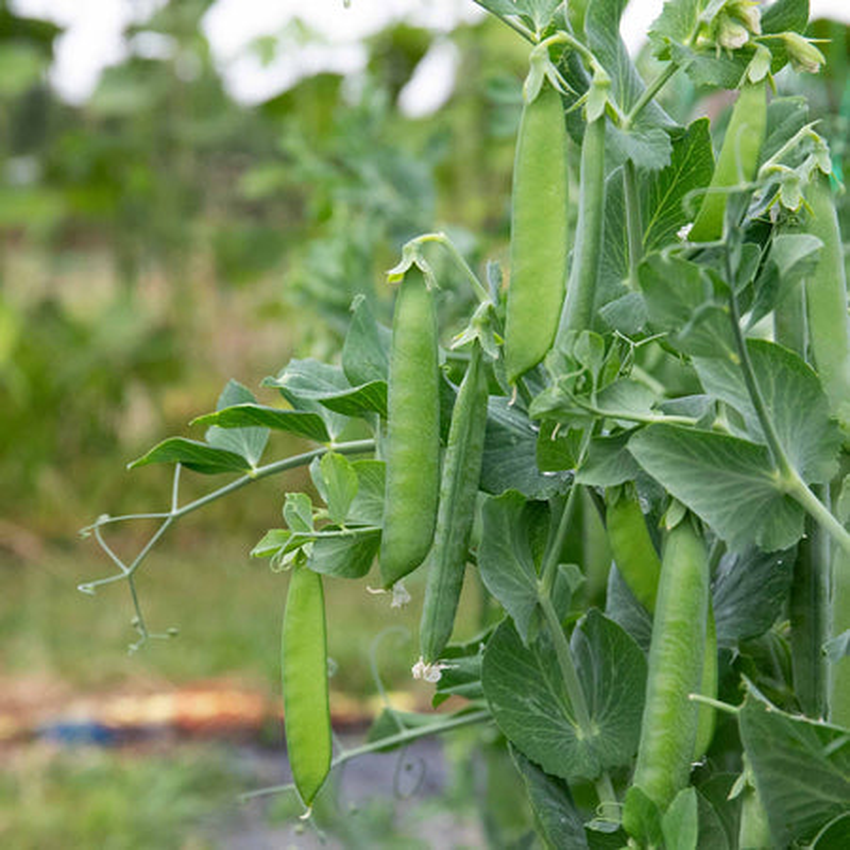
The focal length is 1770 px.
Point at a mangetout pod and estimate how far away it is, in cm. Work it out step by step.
Pixel: (410, 433)
Edges: (403, 577), (414, 267)
Apparent size = √((414 − 403)² + (577 − 267)²) = 310 px
Physical size ≈ 7.9 cm
Depth = focal length × physical size ÷ apparent size = 1770 × 7.9 ÷ 310 = 45.1 cm
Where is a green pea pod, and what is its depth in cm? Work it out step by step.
Pixel: (454, 509)
Edges: (431, 660), (480, 346)
Apparent size = √((480 − 431)² + (660 − 346)²) = 318 px
Physical size ≈ 8.1 cm
Depth = focal length × physical size ÷ apparent size = 1770 × 8.1 ÷ 318 = 45.1 cm
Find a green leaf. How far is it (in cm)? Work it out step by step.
Pixel: (722, 484)
Edges: (641, 431), (799, 537)
Apparent size = √((799 − 641)² + (537 − 431)²) = 190 px
Physical size ≈ 4.6 cm
Depth = focal length × physical size ÷ apparent size = 1770 × 4.6 ÷ 190 = 42.9 cm
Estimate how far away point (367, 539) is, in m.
0.474
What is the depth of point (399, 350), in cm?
44.9
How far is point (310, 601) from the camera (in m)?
0.476
